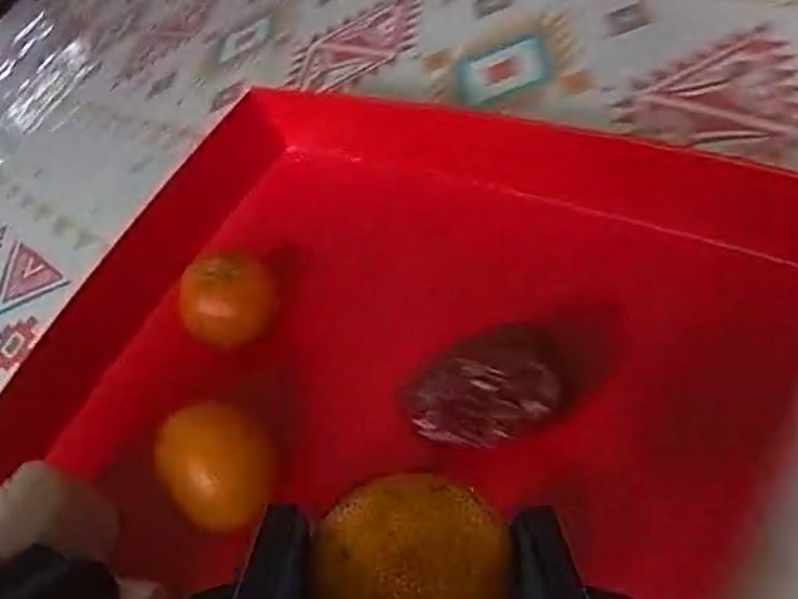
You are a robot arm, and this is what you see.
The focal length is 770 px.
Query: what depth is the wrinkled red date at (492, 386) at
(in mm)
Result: Close to 183mm.
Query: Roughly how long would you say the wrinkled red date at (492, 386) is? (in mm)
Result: About 39mm.
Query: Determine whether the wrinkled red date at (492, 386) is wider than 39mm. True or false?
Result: False
